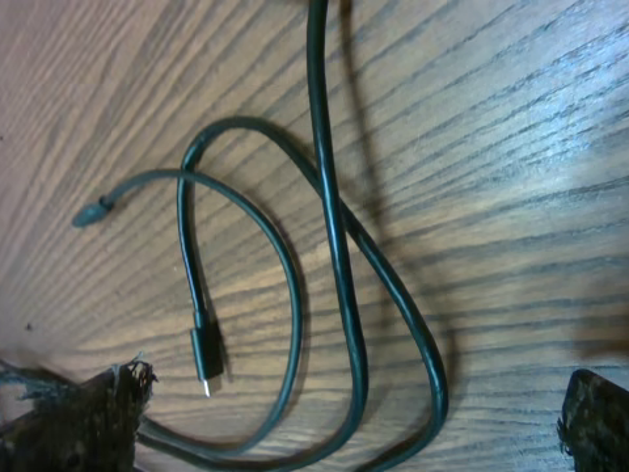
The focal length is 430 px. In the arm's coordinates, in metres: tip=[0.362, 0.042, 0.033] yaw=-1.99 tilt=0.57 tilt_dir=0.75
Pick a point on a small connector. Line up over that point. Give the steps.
Small connector: at (207, 340)
Where the gripper would land: (425, 327)
Offset right in the image ≈ -0.102 m
Offset up in the image ≈ -0.032 m
Image right, in the arm's axes = (cos(yaw), sin(yaw)) = (cos(-1.99), sin(-1.99)) = (-0.407, -0.913)
Image up, in the arm's axes = (-sin(yaw), cos(yaw)) = (0.913, -0.407)
Move = offset right × image right + offset up × image up = -0.102 × (-0.407, -0.913) + (-0.032) × (0.913, -0.407) = (0.012, 0.106) m
Target = tip + move = (0.362, 0.042) + (0.012, 0.106) = (0.374, 0.148) m
Distance to move = √(0.012² + 0.106²) = 0.107 m
Lined up to begin with (within 0.02 m)? 0.107 ≥ 0.02, so no
